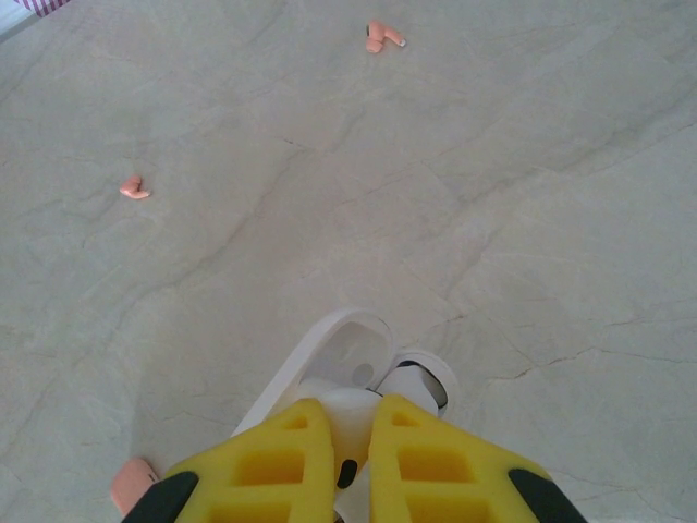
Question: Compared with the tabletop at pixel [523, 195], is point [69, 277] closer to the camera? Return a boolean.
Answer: false

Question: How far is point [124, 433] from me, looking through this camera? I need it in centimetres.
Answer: 41.3 cm.

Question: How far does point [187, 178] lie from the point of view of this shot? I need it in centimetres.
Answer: It's 40.3 cm away.

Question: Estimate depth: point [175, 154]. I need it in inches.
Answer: Maybe 16.2 in.

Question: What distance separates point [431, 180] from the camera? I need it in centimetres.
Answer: Roughly 31.5 cm.

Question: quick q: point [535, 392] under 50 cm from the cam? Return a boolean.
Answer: true

